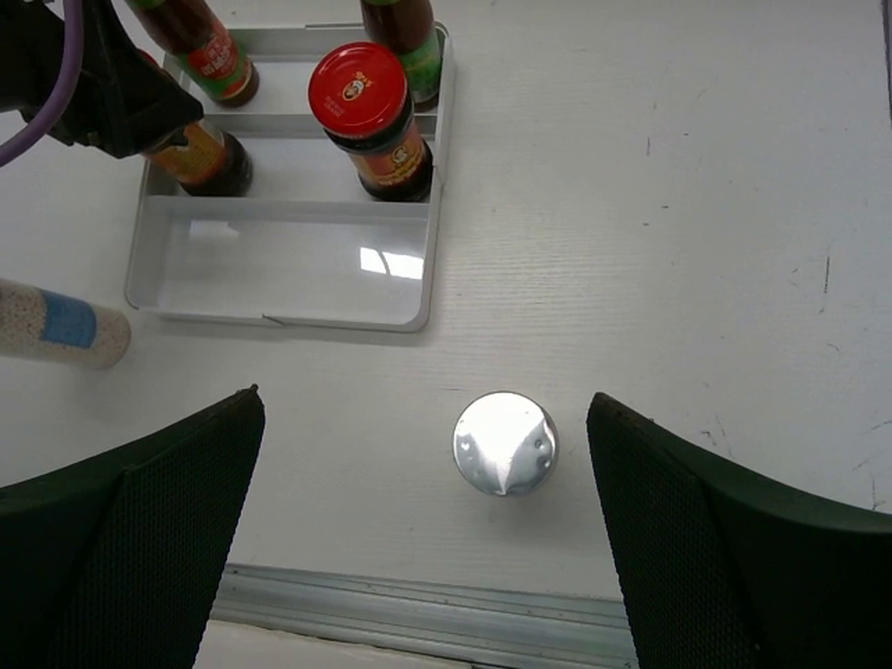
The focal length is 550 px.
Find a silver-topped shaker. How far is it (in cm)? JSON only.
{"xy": [505, 443], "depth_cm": 29.4}
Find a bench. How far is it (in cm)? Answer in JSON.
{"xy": [697, 209], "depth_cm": 44.7}
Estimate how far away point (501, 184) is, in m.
0.478
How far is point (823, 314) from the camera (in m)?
0.419
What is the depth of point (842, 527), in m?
0.061
